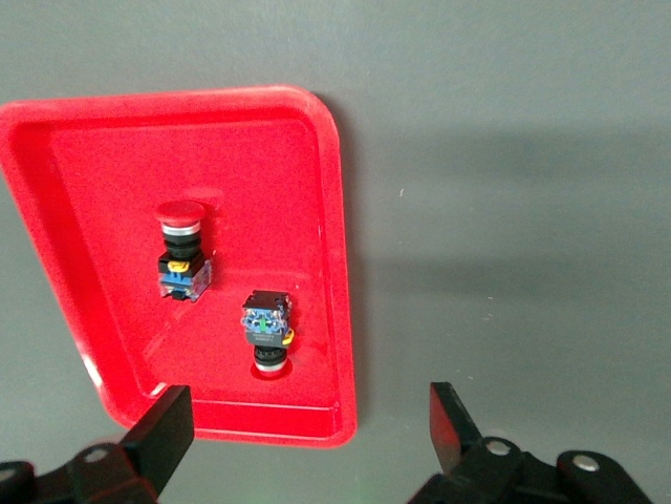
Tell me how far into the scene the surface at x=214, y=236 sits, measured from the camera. It's about 34.5 cm away.
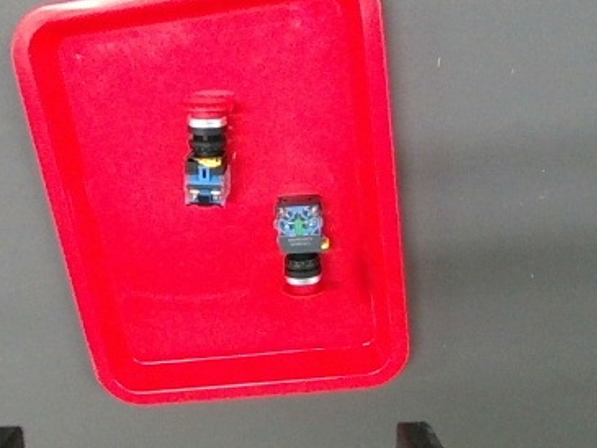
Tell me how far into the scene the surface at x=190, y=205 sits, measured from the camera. It's about 50.9 cm away.
